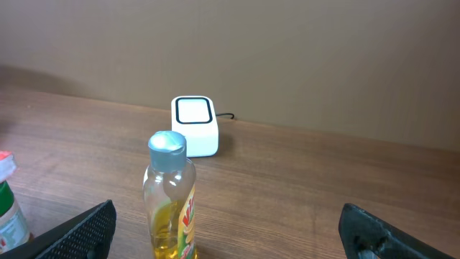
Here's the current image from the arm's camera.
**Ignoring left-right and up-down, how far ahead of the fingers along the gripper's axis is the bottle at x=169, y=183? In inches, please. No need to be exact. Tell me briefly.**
That'd be 3 in.

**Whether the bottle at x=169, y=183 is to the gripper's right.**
No.

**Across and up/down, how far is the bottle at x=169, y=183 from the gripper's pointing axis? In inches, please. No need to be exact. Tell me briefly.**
Shift 2 in to the left and 2 in down.

